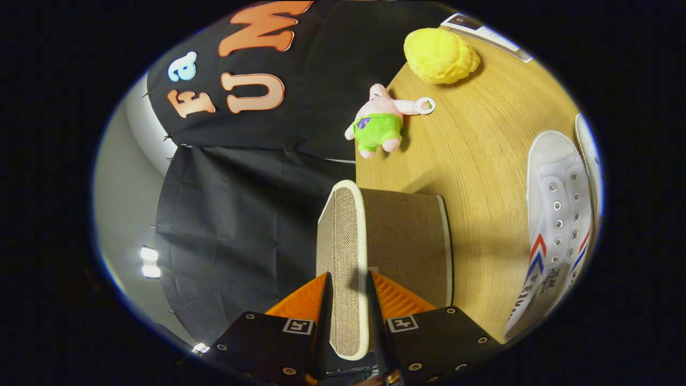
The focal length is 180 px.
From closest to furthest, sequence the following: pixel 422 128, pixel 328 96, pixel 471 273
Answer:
pixel 471 273 < pixel 422 128 < pixel 328 96

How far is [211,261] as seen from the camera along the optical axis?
751 millimetres

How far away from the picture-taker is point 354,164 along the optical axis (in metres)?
1.17

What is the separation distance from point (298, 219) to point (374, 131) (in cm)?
71.9

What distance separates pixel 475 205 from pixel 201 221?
4.202ft

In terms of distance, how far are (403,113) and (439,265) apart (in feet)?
1.40

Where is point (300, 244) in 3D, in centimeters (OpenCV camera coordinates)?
(-25.9, 28.1, 91.2)

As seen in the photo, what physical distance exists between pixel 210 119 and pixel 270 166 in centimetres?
56.6

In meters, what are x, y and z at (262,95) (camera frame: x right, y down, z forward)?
(-0.410, -0.583, 0.632)

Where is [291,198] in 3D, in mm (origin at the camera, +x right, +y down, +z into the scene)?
(-325, -10, 991)

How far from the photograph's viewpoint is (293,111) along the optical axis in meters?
0.78

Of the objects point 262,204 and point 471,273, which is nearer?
point 471,273

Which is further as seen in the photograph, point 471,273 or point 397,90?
point 397,90

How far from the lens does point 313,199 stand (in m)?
1.02

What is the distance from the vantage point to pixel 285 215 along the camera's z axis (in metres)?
0.95

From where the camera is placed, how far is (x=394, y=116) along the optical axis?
39.3 centimetres

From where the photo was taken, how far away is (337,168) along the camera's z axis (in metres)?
1.13

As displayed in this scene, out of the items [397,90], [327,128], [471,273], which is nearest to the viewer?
[471,273]

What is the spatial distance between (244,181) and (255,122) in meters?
0.42

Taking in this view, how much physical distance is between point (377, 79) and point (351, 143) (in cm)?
51.8

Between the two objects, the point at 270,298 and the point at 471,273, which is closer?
the point at 471,273

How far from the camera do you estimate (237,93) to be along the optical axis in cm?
57.3

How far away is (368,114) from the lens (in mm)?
409
